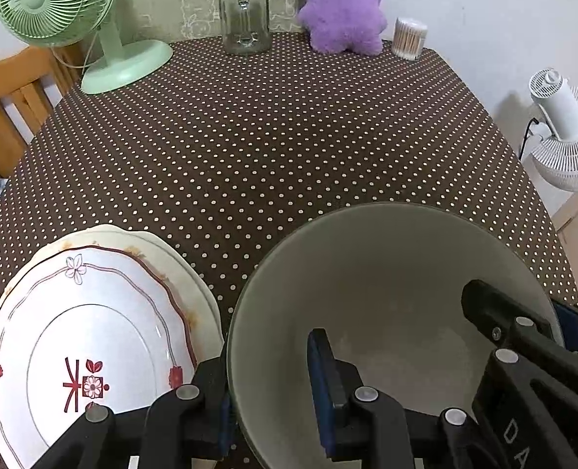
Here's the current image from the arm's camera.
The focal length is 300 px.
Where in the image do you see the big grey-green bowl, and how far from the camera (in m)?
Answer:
(381, 288), 0.13 m
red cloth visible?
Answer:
No
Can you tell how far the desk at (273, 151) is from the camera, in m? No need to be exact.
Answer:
About 0.29 m
